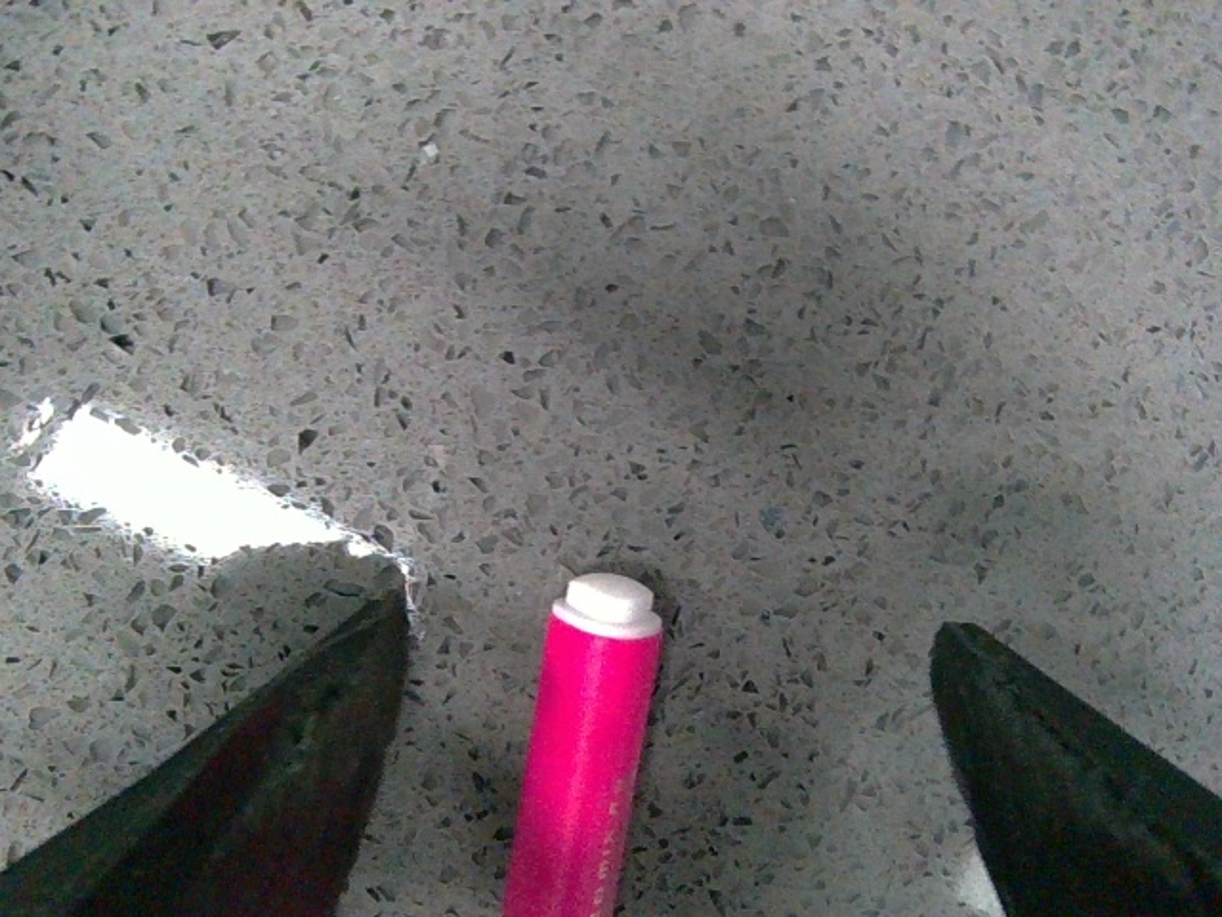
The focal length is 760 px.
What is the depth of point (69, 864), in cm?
5.9
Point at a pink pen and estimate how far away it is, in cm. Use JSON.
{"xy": [587, 755], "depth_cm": 9.5}
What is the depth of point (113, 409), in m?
0.093
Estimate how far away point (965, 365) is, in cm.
11.4
